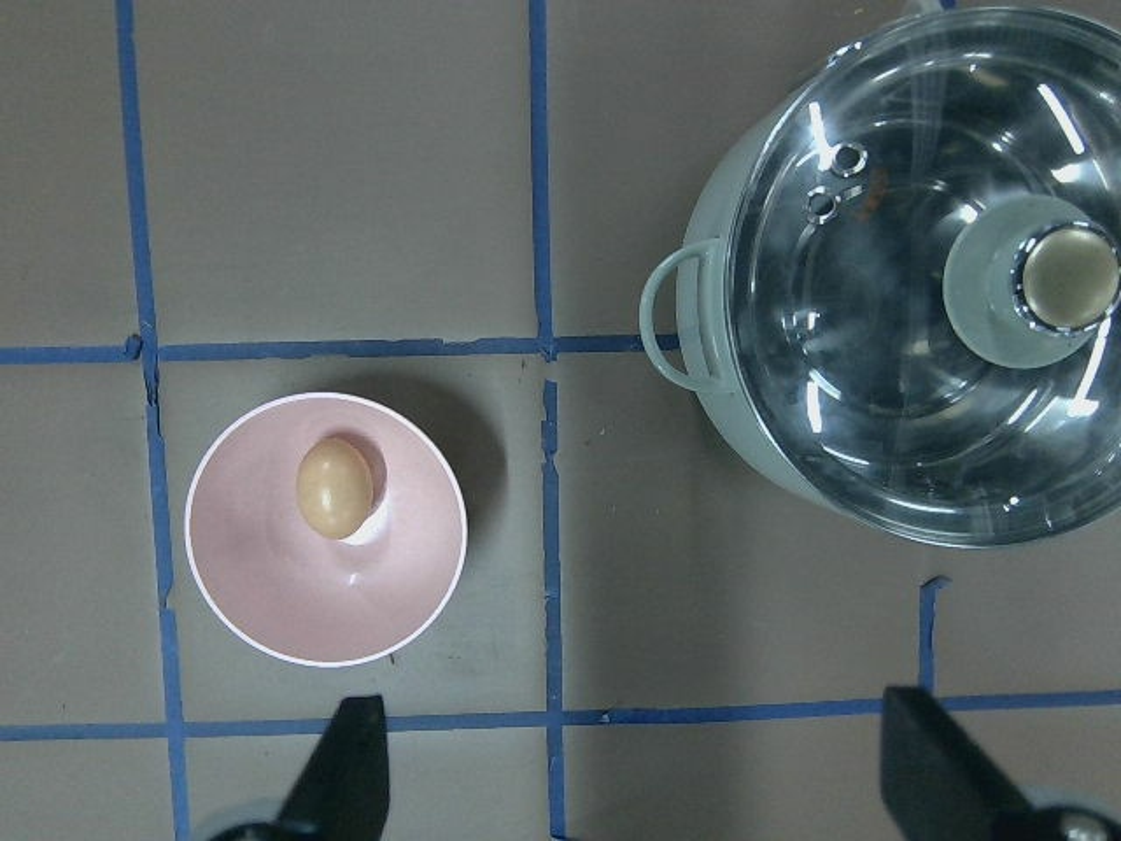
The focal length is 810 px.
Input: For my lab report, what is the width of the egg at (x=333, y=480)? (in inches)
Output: Probably around 1.7 inches.
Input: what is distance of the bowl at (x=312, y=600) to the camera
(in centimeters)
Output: 47.2 centimeters.
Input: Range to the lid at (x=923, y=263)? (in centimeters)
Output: Roughly 45.2 centimeters.
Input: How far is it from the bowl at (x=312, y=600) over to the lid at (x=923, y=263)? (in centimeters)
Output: They're about 39.6 centimeters apart.
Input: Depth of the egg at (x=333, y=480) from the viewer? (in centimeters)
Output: Close to 46.0 centimeters.
